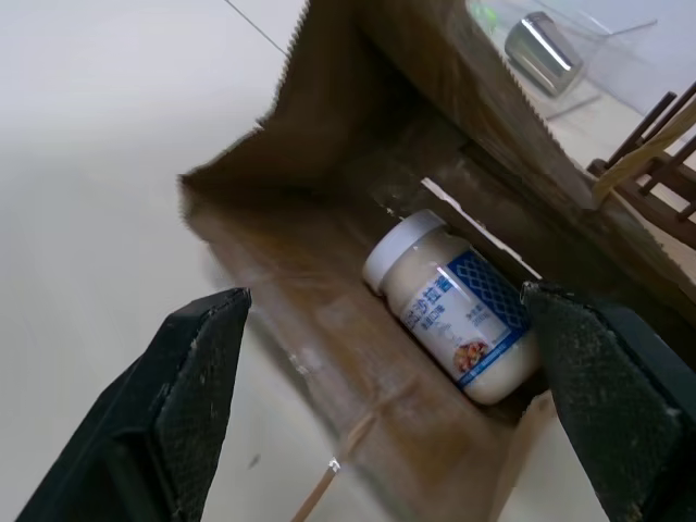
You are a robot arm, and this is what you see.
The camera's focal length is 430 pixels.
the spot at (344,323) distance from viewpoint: 201 mm
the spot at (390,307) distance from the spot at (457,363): 43 mm
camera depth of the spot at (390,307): 216 mm
